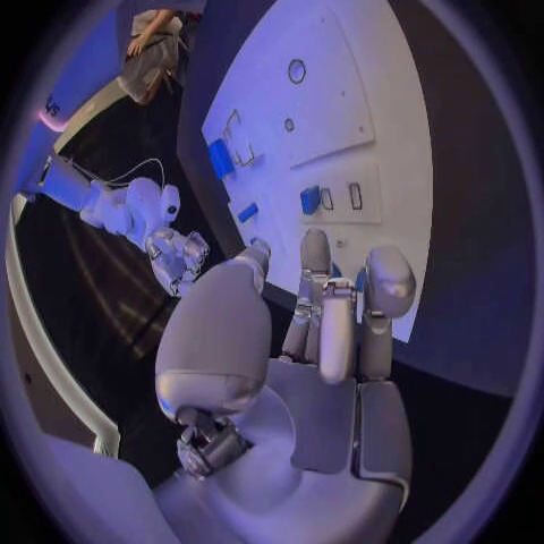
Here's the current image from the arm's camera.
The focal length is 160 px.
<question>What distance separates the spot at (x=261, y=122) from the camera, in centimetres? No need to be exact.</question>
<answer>Estimated at 17 centimetres.</answer>
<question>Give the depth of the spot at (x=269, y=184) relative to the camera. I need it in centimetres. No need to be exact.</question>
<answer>I'd say 23 centimetres.</answer>
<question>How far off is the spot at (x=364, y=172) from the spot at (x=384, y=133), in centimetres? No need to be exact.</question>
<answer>It comes to 4 centimetres.</answer>
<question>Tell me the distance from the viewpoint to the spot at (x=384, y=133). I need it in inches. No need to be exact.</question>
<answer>Around 4 inches.</answer>
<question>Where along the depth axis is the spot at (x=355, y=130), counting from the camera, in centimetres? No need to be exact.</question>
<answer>Looks like 11 centimetres.</answer>
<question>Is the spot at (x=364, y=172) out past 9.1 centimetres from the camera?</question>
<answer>Yes</answer>
